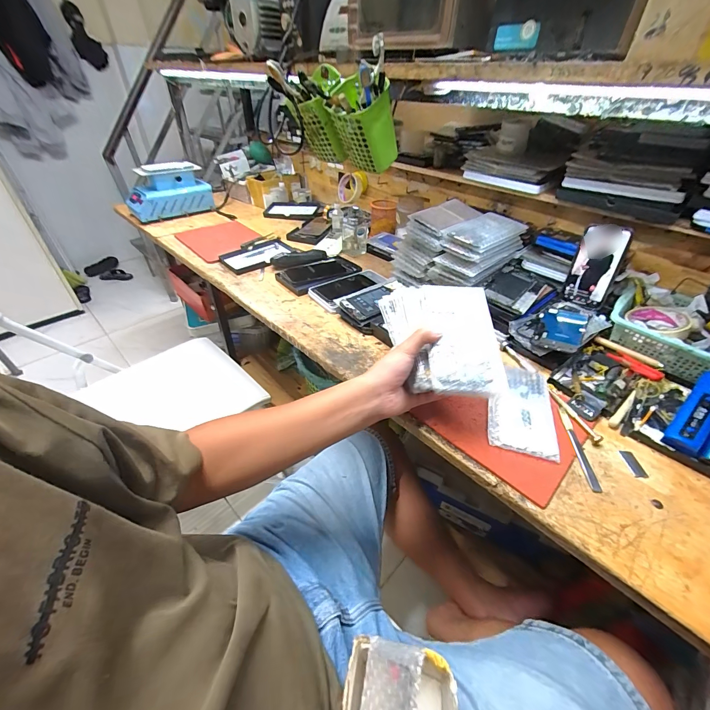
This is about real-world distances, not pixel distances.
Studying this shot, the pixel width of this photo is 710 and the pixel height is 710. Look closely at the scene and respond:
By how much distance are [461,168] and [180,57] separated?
2.275 feet

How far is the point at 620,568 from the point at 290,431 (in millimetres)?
373

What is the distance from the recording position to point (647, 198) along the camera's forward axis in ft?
1.742

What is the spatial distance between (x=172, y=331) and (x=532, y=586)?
1726mm

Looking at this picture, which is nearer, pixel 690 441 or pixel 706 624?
pixel 706 624

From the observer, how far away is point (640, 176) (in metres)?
0.528

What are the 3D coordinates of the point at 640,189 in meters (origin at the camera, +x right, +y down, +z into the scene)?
(0.462, -0.268, 0.534)

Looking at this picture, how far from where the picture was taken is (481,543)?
2.817ft

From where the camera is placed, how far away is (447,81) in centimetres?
44.4

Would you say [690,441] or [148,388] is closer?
[690,441]

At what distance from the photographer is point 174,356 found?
96.8 cm

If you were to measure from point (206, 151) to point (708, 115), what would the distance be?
2.511m

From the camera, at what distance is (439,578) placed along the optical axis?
2.290ft

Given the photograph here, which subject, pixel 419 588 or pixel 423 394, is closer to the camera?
pixel 423 394

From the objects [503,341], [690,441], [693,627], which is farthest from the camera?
[503,341]

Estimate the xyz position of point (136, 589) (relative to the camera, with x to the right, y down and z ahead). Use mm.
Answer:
(-163, 175, 246)

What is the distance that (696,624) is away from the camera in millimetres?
300

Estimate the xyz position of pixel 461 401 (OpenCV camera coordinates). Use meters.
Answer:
(0.163, 0.071, 0.506)

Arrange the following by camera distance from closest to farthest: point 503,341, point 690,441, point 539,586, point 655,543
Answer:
1. point 655,543
2. point 690,441
3. point 503,341
4. point 539,586

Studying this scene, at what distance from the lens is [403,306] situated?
1.635 feet

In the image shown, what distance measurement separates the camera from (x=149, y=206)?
96.8cm

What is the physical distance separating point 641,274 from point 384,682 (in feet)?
2.554

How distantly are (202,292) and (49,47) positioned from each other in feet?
3.931
